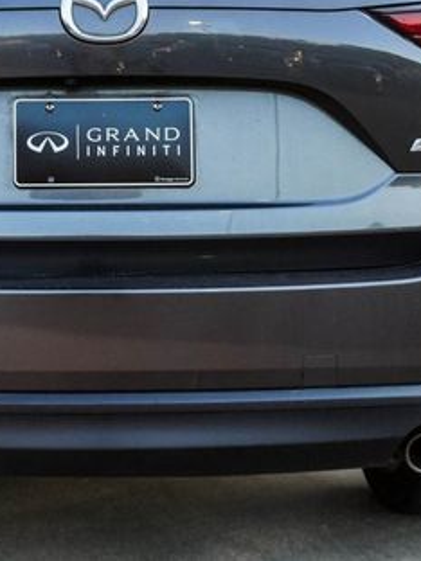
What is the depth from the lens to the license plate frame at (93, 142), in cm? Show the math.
Opposite edges: (14, 144), (195, 141)
Physical size parallel to the image plane ≈ 30.9 cm
Size in pixels = √((195 − 14)² + (144 − 141)²) = 181 px
Focal length ≈ 1150 px
Depth = focal length × physical size ÷ size in pixels = 1150 × 30.9 ÷ 181 = 196.3 cm
